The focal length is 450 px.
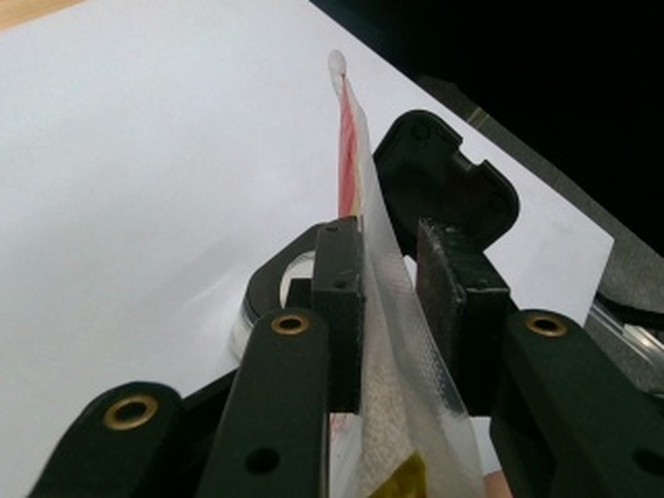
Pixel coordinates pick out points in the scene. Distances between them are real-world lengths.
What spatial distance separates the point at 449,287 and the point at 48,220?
289mm

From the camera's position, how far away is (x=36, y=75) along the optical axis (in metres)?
0.334

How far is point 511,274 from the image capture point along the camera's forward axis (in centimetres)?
38.6

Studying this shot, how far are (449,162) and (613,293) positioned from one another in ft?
4.746

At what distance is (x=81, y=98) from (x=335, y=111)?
8.00 inches

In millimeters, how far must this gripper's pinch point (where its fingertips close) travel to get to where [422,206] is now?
121

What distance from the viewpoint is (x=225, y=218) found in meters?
0.328

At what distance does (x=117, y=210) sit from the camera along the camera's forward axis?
306 mm

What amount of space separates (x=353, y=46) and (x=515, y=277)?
0.280 m

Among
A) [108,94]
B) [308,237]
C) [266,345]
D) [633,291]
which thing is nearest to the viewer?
[266,345]

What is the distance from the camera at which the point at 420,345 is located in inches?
3.27

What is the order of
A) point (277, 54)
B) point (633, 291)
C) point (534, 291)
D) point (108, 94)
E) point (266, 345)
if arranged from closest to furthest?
point (266, 345) → point (108, 94) → point (534, 291) → point (277, 54) → point (633, 291)

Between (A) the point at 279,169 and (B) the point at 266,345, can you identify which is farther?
(A) the point at 279,169

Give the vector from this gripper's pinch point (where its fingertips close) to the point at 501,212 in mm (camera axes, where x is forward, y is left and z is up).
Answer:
(90, -63, 18)

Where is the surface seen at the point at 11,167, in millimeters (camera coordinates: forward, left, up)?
(297, 209, 53)

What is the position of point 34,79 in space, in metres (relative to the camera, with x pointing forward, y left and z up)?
(0.332, 0.217, 0.123)

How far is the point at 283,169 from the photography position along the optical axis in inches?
14.33

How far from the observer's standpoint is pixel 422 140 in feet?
0.689

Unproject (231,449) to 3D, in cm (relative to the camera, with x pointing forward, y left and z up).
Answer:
(5.1, 1.1, -2.3)

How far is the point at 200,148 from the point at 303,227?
3.96 inches

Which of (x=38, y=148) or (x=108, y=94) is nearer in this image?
(x=38, y=148)

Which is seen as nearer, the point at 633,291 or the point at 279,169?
the point at 279,169

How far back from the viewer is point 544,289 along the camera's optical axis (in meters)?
0.390

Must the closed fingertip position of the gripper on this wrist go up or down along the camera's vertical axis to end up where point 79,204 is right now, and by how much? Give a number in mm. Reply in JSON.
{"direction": "up", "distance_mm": 31}

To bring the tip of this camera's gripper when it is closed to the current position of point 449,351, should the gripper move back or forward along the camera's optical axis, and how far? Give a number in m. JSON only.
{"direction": "back", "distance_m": 0.029}

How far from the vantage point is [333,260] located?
0.092m
